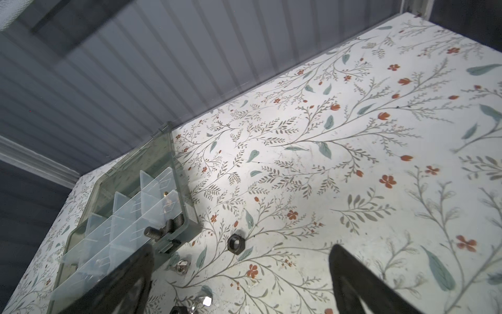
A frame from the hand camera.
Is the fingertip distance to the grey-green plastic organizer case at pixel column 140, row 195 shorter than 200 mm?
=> no
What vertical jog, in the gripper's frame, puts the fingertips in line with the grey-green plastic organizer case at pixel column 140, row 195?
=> down 140 mm
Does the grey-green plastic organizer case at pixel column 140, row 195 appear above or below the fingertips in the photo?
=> above
